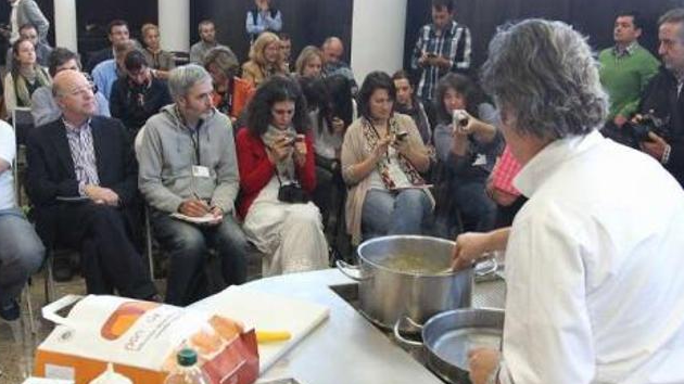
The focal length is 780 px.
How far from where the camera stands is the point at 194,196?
11.9 feet

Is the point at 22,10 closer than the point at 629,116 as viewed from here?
No

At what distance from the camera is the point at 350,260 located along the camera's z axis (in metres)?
3.98

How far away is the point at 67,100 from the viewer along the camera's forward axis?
3.45 metres

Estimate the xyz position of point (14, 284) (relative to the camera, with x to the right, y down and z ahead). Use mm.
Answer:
(-1337, 379, 3164)

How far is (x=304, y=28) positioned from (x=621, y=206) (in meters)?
9.25

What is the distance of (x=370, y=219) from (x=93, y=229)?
1.34m

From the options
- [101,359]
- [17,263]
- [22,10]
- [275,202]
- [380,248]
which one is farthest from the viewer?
[22,10]

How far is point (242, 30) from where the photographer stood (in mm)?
11501

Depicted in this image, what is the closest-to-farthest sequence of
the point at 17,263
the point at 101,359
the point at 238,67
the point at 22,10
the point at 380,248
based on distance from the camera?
the point at 101,359
the point at 380,248
the point at 17,263
the point at 238,67
the point at 22,10

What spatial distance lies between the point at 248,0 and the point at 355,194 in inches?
316

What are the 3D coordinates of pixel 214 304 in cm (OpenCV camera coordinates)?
(-29, 25, 175)

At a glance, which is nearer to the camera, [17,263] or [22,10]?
[17,263]

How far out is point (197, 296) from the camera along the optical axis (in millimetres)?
3648

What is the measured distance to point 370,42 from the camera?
7.08 metres

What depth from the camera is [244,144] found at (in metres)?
3.81

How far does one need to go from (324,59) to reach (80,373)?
16.1 ft

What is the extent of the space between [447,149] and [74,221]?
1960 mm

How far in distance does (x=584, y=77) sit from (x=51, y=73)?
457cm

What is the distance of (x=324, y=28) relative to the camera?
973cm

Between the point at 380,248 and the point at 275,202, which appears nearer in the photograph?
the point at 380,248

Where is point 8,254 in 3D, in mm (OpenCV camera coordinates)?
(-1341, 251, 3117)

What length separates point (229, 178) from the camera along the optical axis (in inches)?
147
